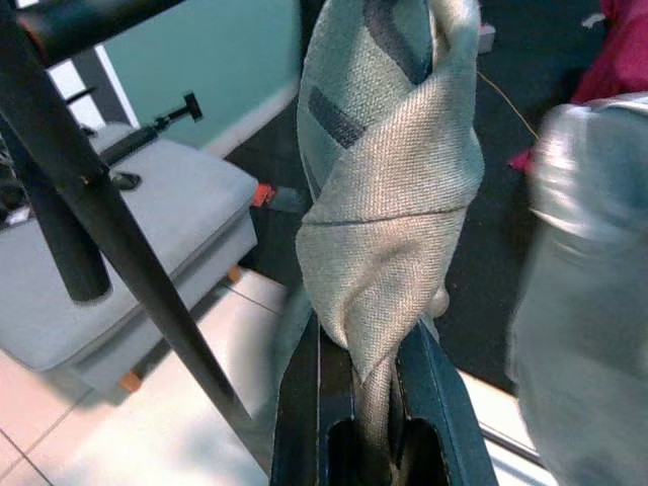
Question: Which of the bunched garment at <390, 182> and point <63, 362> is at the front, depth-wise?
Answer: The bunched garment at <390, 182>

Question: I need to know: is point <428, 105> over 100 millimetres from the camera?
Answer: No

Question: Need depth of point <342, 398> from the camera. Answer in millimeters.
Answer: 67 millimetres

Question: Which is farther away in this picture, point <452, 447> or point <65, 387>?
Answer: Point <65, 387>

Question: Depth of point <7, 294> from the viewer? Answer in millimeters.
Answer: 681 millimetres

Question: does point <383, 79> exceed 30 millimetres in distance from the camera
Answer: Yes

